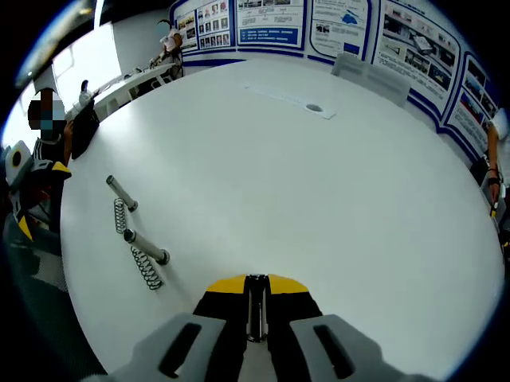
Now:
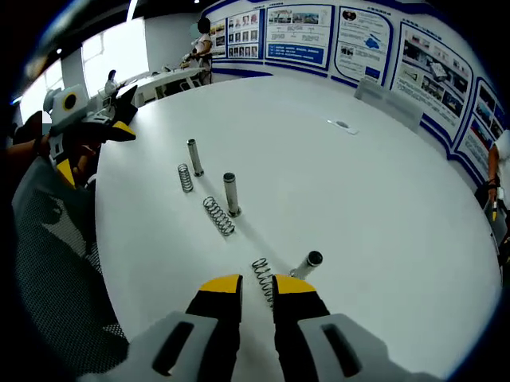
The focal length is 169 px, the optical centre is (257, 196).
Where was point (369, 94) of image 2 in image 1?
[348, 70]
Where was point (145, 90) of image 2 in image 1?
[117, 95]
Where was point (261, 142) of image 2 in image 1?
[205, 151]
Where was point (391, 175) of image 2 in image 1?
[379, 170]
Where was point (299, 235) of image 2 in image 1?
hidden
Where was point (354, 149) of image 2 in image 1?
[328, 139]
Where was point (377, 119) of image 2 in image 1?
[358, 97]
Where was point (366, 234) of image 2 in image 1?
[337, 271]
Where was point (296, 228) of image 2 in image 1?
[236, 275]
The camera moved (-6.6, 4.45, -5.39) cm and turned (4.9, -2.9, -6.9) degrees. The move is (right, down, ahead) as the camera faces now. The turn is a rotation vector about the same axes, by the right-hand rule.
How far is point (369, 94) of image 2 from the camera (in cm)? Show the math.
Match in image 1: (348, 70)
Lens distortion: too large to triangulate
Depth ≈ 67.8 cm
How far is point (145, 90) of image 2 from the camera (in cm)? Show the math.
Match in image 1: (117, 95)
Lens distortion: too large to triangulate
Depth ≈ 129.7 cm
